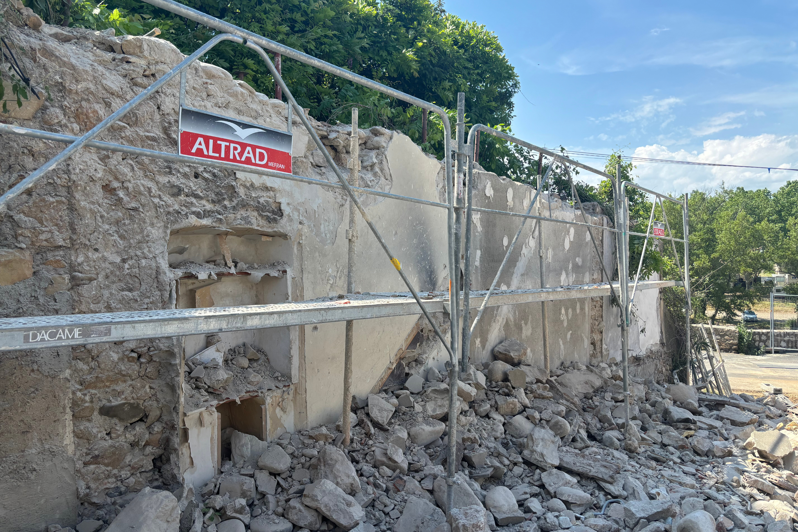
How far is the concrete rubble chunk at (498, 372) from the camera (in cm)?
539.1
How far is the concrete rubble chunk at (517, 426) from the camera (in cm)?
471.5
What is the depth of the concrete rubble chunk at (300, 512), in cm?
306.4
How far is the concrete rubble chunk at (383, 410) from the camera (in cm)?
409.0
